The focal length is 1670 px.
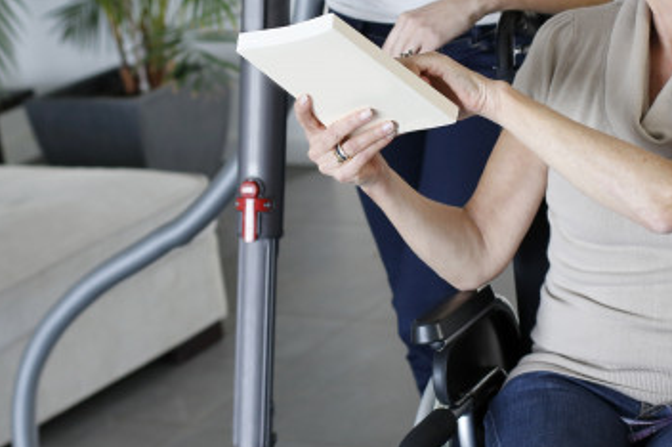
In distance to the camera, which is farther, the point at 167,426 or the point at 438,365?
the point at 167,426

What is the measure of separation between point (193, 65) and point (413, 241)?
99.6 inches

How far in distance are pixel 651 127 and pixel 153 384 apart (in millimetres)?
1783

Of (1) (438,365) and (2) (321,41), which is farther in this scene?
(1) (438,365)

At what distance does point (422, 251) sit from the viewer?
1839 millimetres

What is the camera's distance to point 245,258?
6.27ft

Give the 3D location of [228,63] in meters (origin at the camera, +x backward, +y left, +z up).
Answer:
(-4.20, 0.27, 0.40)

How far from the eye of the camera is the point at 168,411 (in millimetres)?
3188

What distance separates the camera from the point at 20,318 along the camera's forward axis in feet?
9.97

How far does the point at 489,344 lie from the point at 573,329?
4.2 inches

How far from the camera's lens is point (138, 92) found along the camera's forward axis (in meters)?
4.35

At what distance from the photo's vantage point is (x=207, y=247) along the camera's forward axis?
3.38 meters

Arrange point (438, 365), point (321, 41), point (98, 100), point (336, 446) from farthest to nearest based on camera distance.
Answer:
point (98, 100) > point (336, 446) > point (438, 365) > point (321, 41)

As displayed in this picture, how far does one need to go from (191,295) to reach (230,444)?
0.44 m

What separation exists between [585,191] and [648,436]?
0.30 metres

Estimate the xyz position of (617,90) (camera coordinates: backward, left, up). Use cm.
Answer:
(-177, -30, 14)

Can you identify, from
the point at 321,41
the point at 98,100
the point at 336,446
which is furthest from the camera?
the point at 98,100

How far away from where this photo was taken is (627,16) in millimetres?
1815

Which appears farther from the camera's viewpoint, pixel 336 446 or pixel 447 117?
pixel 336 446

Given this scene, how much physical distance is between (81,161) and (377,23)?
2.27 m

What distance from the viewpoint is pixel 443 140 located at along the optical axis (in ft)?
7.05

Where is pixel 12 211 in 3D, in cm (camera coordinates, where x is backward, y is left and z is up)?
(-333, 64, 2)

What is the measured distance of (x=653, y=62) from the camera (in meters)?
1.81
